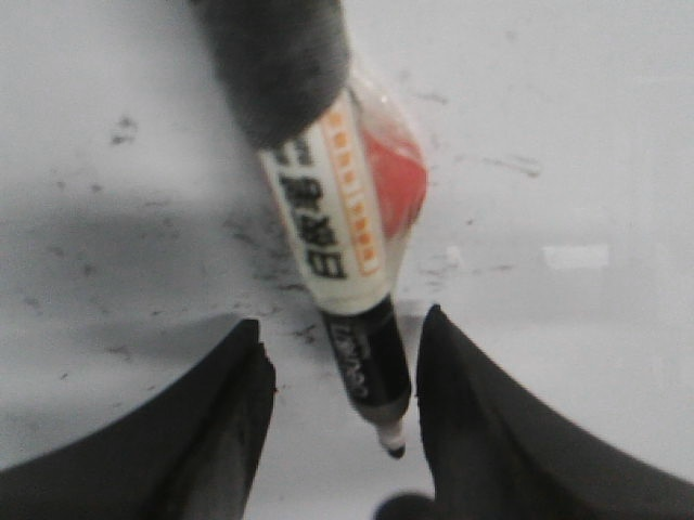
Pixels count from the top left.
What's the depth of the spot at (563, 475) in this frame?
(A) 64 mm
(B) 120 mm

(A)

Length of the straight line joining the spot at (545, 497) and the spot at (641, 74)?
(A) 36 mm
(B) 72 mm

(B)

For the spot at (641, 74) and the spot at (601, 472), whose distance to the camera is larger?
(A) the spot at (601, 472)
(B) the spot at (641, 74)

(B)

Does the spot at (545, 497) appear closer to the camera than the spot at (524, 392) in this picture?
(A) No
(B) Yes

(B)

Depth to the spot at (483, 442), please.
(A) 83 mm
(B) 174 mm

(A)

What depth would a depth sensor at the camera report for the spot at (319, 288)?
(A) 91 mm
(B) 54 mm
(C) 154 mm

(A)

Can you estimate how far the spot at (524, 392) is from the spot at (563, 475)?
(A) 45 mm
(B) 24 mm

(B)

